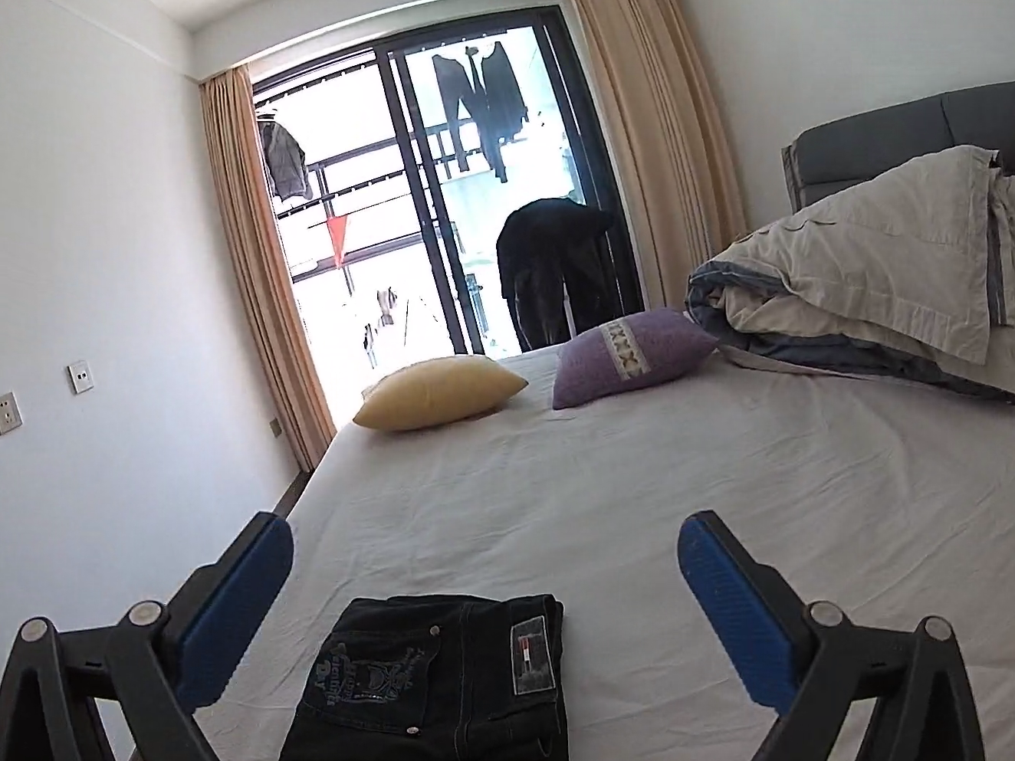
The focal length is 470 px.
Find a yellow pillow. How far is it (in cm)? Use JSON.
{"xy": [441, 391], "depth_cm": 112.5}
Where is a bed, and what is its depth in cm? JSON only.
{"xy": [636, 497], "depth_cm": 66.4}
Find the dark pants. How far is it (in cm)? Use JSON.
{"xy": [433, 688], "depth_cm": 37.1}
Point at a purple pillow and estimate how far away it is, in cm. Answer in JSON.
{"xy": [632, 354], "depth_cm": 109.7}
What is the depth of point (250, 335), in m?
2.53
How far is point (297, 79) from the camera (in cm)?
253.4
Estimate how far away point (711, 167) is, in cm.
245.1
